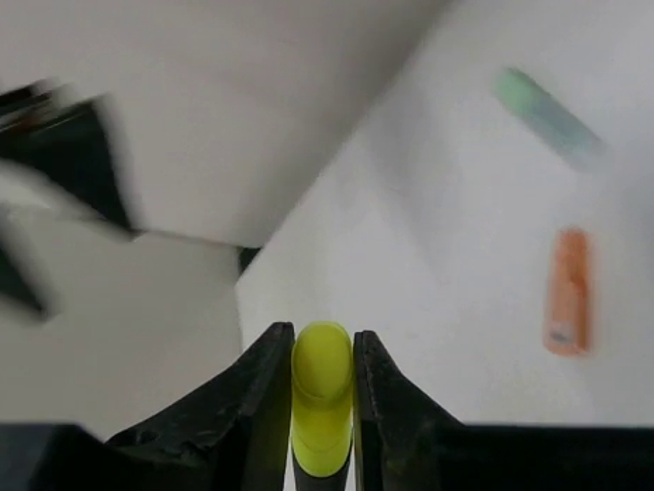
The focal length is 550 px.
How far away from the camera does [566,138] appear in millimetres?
398

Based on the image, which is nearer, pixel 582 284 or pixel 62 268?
pixel 582 284

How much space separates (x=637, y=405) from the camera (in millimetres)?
314

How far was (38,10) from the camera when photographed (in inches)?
21.18

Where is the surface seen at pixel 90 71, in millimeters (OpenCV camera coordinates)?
(-248, -182, 598)

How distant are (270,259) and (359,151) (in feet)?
0.698

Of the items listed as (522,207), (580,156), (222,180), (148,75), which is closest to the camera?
(580,156)

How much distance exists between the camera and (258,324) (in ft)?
2.459

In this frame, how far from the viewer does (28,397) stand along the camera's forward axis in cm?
60.2

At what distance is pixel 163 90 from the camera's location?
2.083 ft

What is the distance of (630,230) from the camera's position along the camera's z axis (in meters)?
0.343

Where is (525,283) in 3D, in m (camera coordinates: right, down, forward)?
(0.146, 0.028, 0.401)

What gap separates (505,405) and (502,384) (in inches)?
0.61

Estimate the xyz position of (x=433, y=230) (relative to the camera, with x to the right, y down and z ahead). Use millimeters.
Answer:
(97, -13, 497)

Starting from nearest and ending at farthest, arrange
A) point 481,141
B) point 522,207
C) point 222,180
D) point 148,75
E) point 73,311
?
point 522,207 → point 481,141 → point 148,75 → point 73,311 → point 222,180

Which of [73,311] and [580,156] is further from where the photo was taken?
[73,311]

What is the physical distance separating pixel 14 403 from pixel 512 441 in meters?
0.676

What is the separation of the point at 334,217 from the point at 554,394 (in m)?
0.342

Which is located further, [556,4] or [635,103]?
[556,4]

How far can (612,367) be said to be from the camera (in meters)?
0.333

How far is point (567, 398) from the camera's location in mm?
353

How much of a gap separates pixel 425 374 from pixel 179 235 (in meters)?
0.502

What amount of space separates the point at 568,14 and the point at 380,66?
26.9 cm
